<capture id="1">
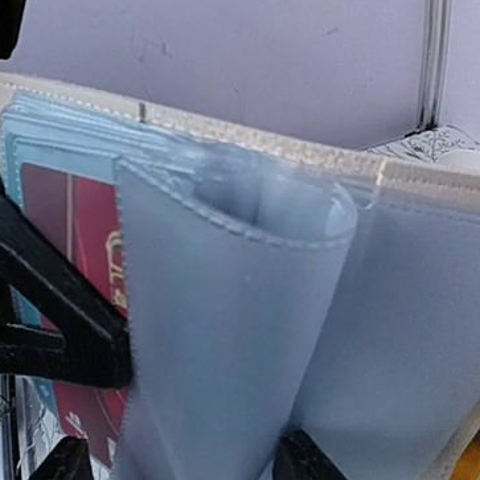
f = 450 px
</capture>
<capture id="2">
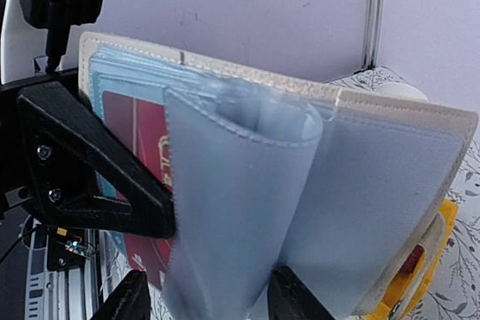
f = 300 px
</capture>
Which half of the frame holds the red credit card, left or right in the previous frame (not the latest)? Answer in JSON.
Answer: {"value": "left"}
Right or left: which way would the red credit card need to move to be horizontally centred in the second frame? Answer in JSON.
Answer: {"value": "right"}
